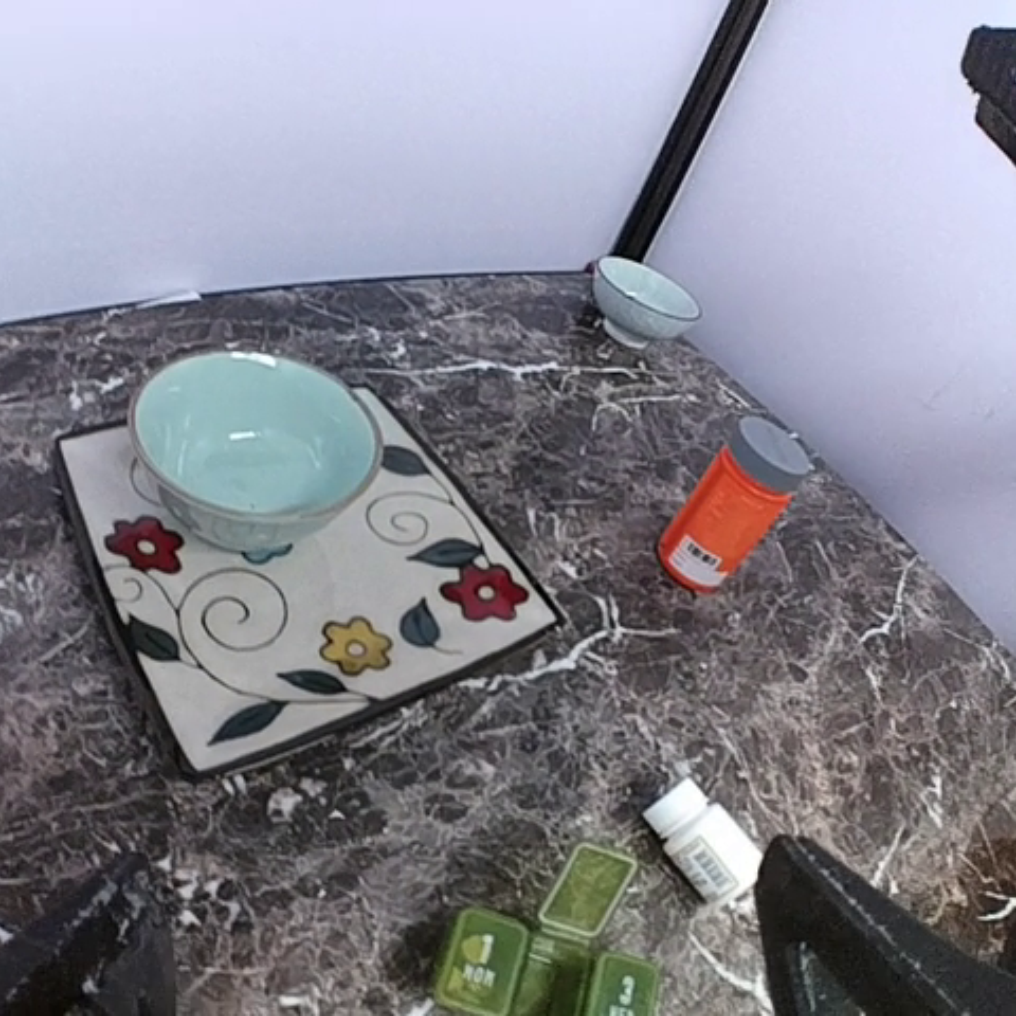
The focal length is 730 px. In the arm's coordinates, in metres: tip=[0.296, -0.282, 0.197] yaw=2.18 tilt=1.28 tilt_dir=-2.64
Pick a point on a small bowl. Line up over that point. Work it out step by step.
Small bowl: pixel (255, 445)
Where the gripper would land: below the image
Gap right in the image ≈ -0.063 m
Gap up in the image ≈ 0.259 m
Image right, in the arm's axes = (cos(yaw), sin(yaw)) = (cos(2.18), sin(2.18)) = (-0.572, 0.820)
Image up, in the arm's axes = (-sin(yaw), cos(yaw)) = (-0.820, -0.572)
Move = gap right * image right + gap up * image up = -0.063 * (-0.572, 0.820) + 0.259 * (-0.820, -0.572) = (-0.176, -0.200) m
Goal = tip + move = (0.296, -0.282) + (-0.176, -0.200) = (0.120, -0.482) m
Distance to move = sqrt((-0.176)^2 + (-0.200)^2) = 0.266 m
Lined up before moving (within 0.02 m)? 0.266 >= 0.02, so no
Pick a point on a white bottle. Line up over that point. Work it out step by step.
White bottle: pixel (708, 845)
Where the gripper would land: below the image
Gap right in the image ≈ 0.165 m
Gap up in the image ≈ 0.081 m
Image right, in the arm's axes = (cos(yaw), sin(yaw)) = (cos(2.18), sin(2.18)) = (-0.572, 0.820)
Image up, in the arm's axes = (-sin(yaw), cos(yaw)) = (-0.820, -0.572)
Move = gap right * image right + gap up * image up = 0.165 * (-0.572, 0.820) + 0.081 * (-0.820, -0.572) = (-0.161, 0.089) m
Goal = tip + move = (0.296, -0.282) + (-0.161, 0.089) = (0.135, -0.193) m
Distance to move = sqrt((-0.161)^2 + 0.089^2) = 0.184 m
Lined up before moving (within 0.02 m)? 0.184 >= 0.02, so no
